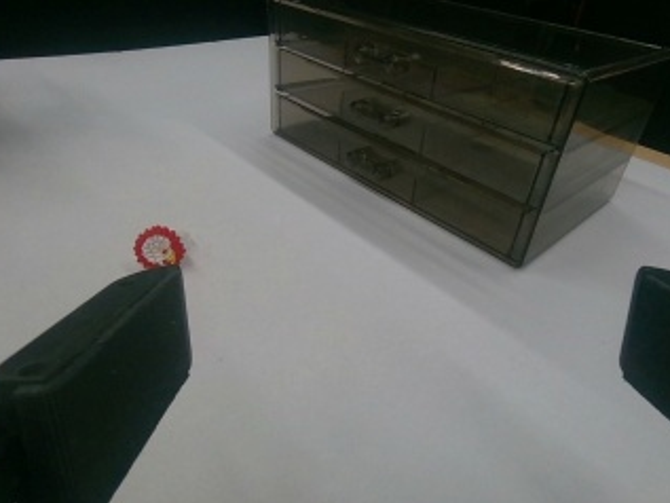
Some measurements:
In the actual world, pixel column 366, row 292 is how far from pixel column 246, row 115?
0.26 metres
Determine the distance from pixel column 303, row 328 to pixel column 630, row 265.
0.19 metres
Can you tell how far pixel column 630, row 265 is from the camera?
0.26 metres
